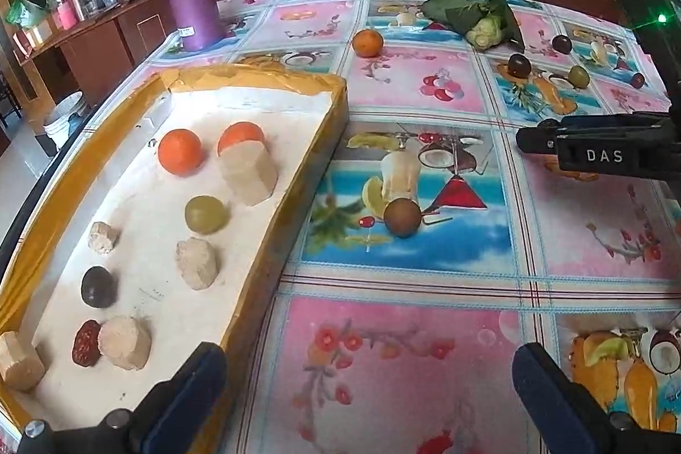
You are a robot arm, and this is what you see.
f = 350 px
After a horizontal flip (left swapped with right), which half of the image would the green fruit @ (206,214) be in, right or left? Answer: right
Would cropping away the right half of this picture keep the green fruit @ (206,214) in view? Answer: yes
